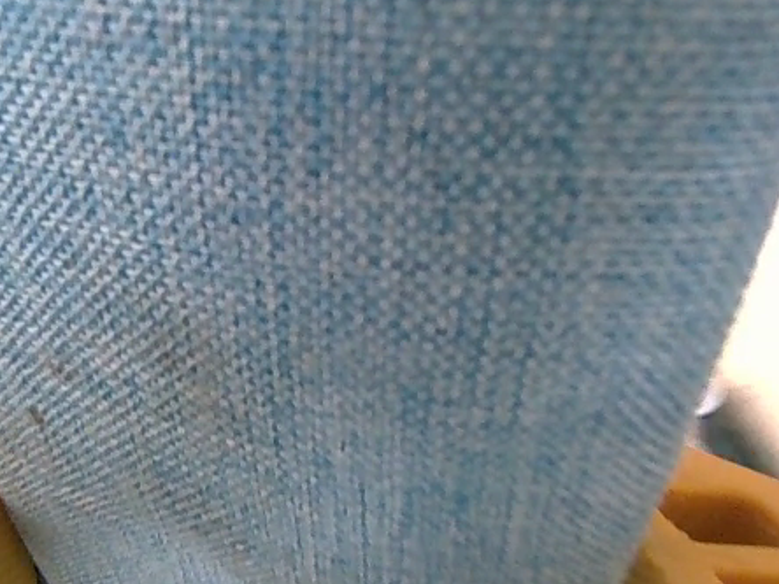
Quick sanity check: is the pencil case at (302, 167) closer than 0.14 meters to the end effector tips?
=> Yes
